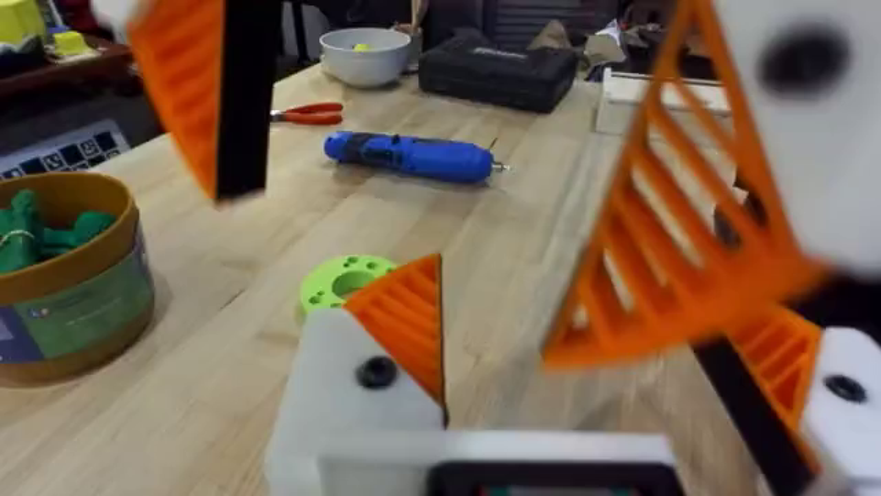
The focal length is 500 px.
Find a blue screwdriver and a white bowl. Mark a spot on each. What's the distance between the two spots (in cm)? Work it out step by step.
Blue screwdriver: pixel (408, 153), depth ≈ 57.9 cm
White bowl: pixel (365, 57), depth ≈ 78.5 cm
Offset in the image plane ≈ 20.7 cm
Depth offset = 78.5 - 57.9 = 20.6 cm
Straight-line distance = √(offset in the image plane² + depth offset²) = √(20.7² + 20.6²) = 29.2 cm
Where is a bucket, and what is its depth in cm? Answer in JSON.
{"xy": [83, 298], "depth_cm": 32.4}
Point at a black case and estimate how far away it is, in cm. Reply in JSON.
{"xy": [494, 70], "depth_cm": 77.0}
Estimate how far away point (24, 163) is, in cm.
132.6
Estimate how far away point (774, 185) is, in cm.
8.5
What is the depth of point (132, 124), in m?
2.714
